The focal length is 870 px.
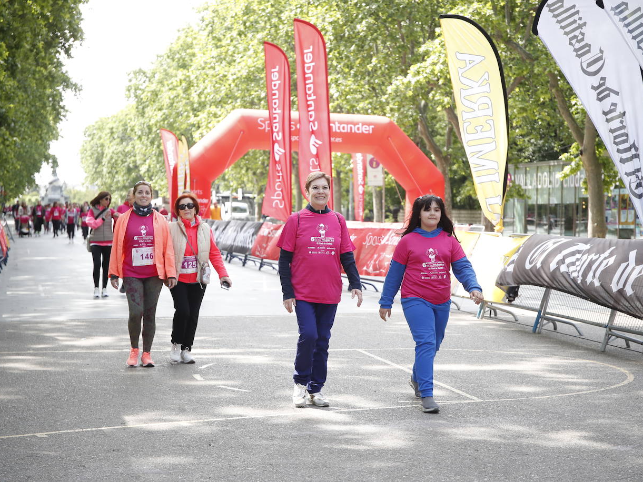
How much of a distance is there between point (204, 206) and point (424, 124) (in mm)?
9277

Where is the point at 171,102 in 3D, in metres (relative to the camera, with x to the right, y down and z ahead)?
(-8.64, -7.99, 50.07)

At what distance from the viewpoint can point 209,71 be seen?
40793 mm

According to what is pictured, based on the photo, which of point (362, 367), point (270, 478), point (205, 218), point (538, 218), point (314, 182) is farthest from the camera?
point (538, 218)

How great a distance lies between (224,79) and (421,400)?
33.9 m

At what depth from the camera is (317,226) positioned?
21.9ft

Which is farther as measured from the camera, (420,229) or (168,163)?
(168,163)

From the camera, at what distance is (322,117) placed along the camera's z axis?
17.3 m

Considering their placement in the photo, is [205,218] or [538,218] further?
[538,218]

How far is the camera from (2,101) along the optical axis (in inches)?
850

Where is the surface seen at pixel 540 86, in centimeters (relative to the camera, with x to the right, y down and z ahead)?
(582, -413, 2318)

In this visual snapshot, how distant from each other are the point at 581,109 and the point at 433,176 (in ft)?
14.5

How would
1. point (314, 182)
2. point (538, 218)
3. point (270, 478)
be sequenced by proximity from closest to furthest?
point (270, 478) → point (314, 182) → point (538, 218)

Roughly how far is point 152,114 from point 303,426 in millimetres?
49535

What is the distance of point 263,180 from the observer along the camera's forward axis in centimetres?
5428

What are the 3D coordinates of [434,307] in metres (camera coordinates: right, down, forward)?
(0.88, 0.51, 6.74)

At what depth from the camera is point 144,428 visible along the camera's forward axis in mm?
6008

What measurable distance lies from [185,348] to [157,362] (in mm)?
330

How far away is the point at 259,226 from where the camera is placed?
2423 centimetres

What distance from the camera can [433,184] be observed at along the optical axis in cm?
2475

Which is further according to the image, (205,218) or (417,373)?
(205,218)

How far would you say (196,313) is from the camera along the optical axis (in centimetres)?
866

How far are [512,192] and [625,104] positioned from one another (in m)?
20.1
